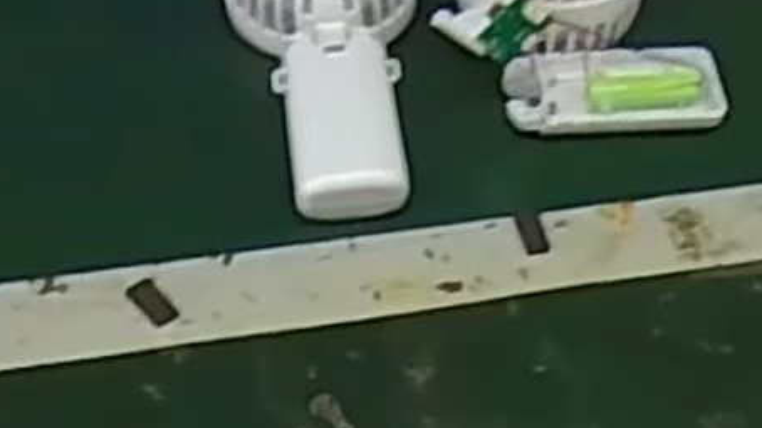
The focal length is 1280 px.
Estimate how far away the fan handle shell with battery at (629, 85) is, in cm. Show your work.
Endpoints: (505, 95), (724, 86)
Actual size ~ 9.7 cm
Apparent size = sqrt((724 - 505)**2 + (95 - 86)**2) = 219 px
Distance = focal length * actual size / apparent size = 1280 * 9.7 / 219 = 56.7 cm
